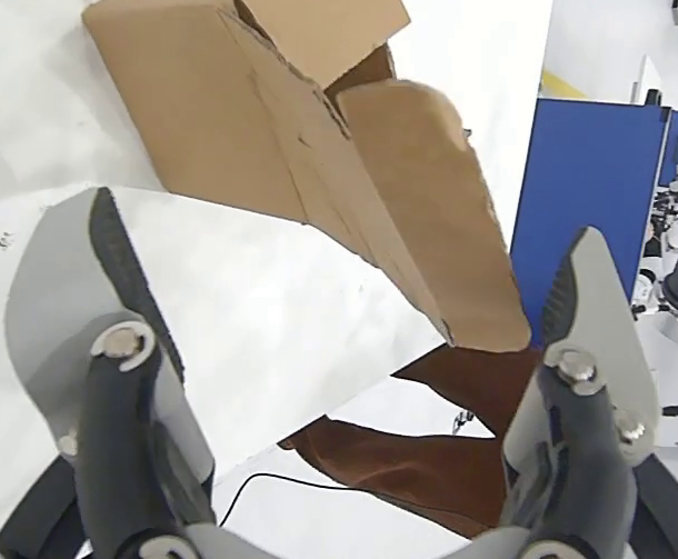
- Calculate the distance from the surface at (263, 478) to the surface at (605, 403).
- about 1658 mm
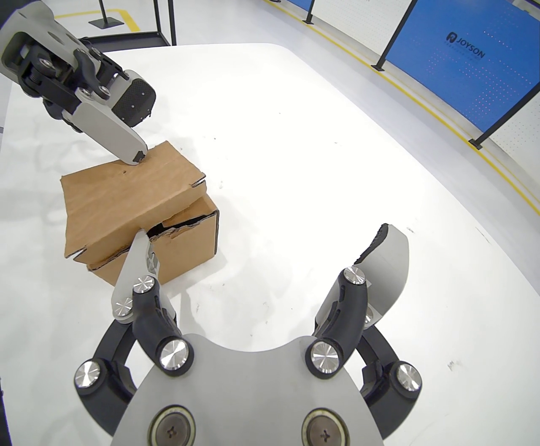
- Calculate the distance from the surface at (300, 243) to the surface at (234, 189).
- about 106 mm
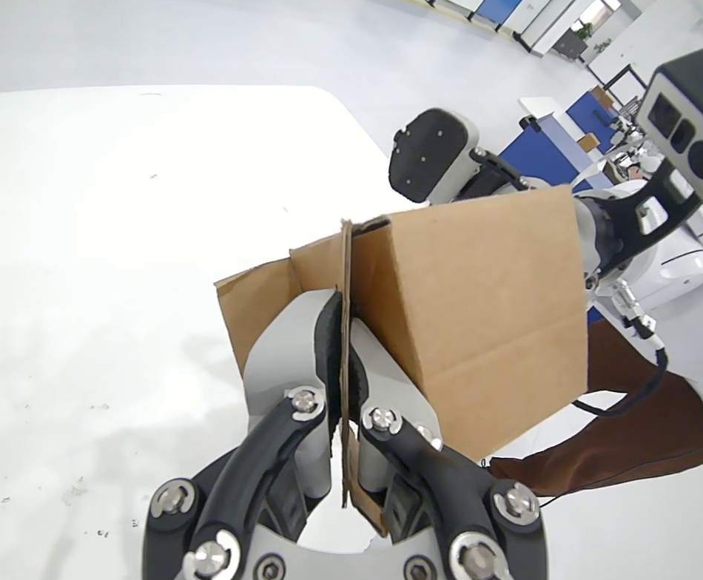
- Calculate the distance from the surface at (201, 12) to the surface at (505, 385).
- about 2475 mm
